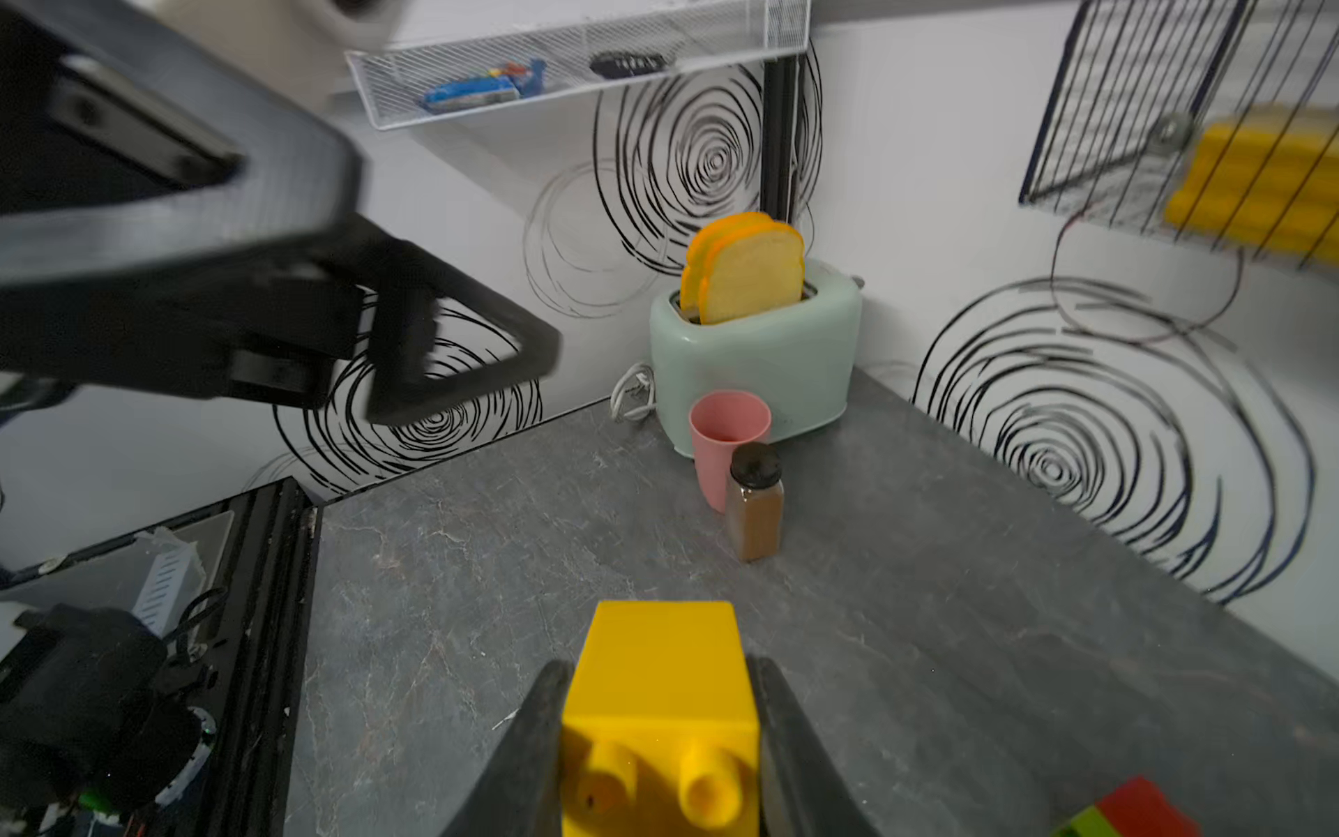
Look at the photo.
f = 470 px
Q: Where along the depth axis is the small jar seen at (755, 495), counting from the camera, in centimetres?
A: approx. 39.7cm
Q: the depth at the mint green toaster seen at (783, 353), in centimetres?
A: approx. 47.9cm
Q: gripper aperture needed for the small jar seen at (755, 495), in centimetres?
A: approx. 4.9cm
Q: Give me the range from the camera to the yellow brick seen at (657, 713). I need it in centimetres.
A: approx. 7.7cm
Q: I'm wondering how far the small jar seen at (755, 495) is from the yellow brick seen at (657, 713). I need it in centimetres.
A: approx. 33.2cm
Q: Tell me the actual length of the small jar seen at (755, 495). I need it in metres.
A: approx. 0.111m
